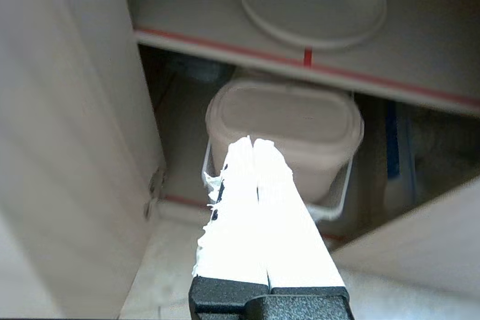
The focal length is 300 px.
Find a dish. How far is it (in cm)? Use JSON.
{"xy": [314, 23], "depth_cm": 38.8}
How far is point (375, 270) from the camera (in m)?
0.661
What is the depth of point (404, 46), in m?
0.392
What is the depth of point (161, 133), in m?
0.786
